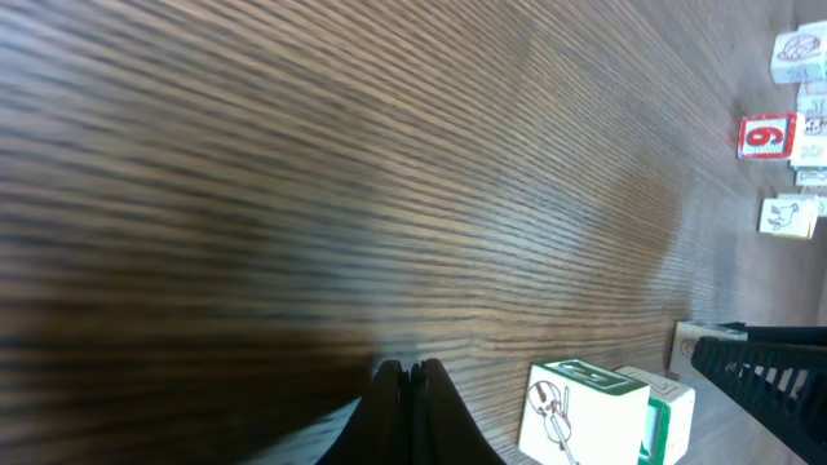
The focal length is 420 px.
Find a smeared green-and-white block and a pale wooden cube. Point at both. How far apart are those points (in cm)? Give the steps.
Smeared green-and-white block: at (584, 411), depth: about 12.8 cm
Pale wooden cube: at (796, 65), depth: about 31.8 cm
Gap in the image plane: about 30.2 cm
Depth gap = 31.8 - 12.8 = 19.0 cm
Total distance = sqrt(gap in the image plane^2 + depth gap^2) = sqrt(30.2^2 + 19.0^2) = 35.7 cm
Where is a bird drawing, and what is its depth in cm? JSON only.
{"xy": [782, 212], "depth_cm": 35.7}
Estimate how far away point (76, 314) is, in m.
0.06
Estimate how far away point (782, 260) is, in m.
0.47
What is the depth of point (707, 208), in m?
0.26
